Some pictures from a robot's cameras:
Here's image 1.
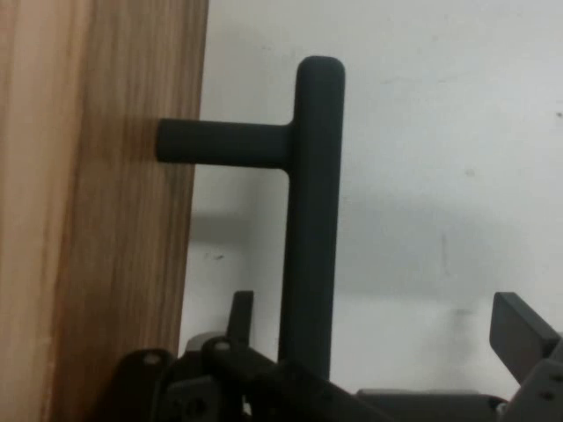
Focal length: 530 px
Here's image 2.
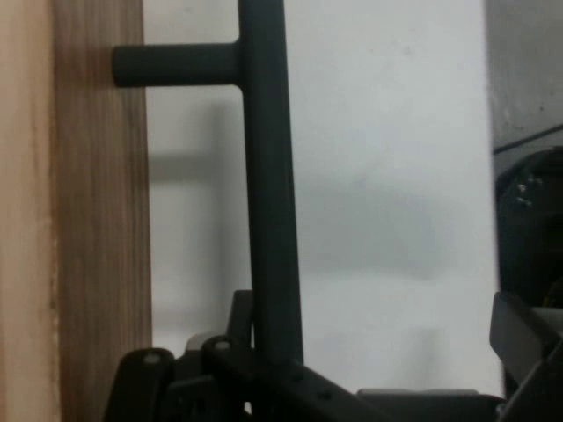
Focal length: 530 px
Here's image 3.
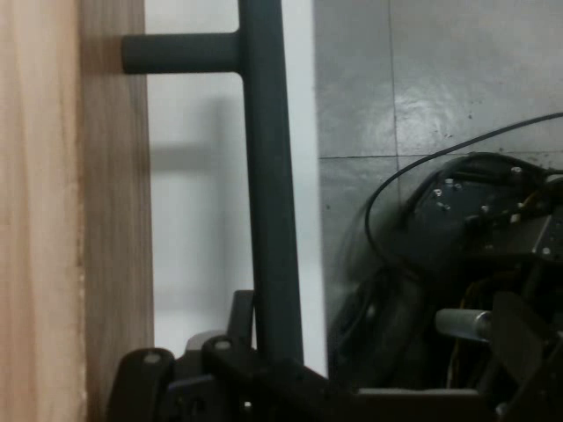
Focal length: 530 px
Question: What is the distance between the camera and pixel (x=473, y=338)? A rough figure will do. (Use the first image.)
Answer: about 222 millimeters

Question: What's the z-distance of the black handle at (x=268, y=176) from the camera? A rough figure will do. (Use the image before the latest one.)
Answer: about 130 millimeters

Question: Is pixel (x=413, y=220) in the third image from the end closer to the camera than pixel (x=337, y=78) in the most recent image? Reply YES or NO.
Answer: YES

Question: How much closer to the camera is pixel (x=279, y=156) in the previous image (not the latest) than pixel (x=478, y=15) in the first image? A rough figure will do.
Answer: 105 millimeters

